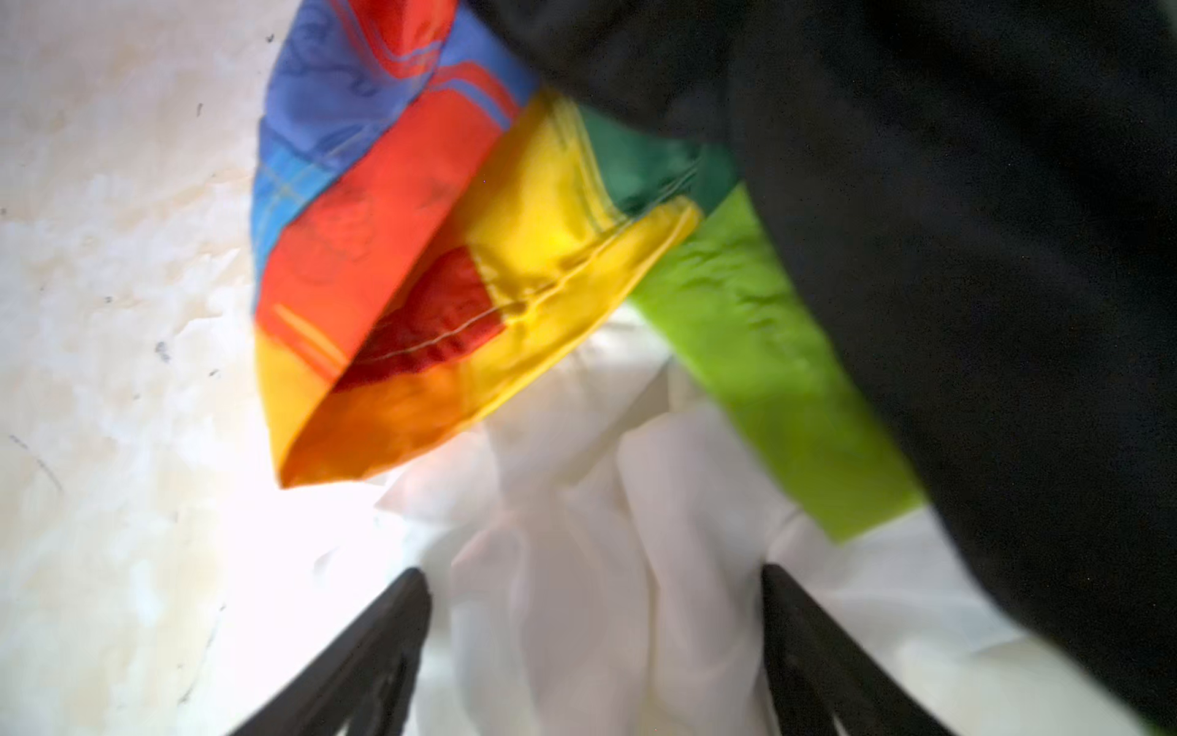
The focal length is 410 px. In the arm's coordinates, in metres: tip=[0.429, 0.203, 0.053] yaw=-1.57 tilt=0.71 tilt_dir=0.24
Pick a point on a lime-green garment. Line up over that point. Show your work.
Lime-green garment: pixel (717, 297)
Spot straight below the gripper: (614, 556)
Gap right in the image ≈ 0.031 m
Gap up in the image ≈ 0.059 m
Image right, in the arm's axes = (cos(yaw), sin(yaw)) = (cos(-1.57), sin(-1.57)) = (0.001, -1.000)
Image up, in the arm's axes = (-sin(yaw), cos(yaw)) = (1.000, 0.001)
Move = gap right × image right + gap up × image up = 0.031 × (0.001, -1.000) + 0.059 × (1.000, 0.001) = (0.059, -0.031) m
Goal = tip + move = (0.429, 0.203) + (0.059, -0.031) = (0.488, 0.172) m
Length of the move = √(0.059² + (-0.031)²) = 0.067 m
Lined up before moving (within 0.02 m)? 0.067 ≥ 0.02, so no
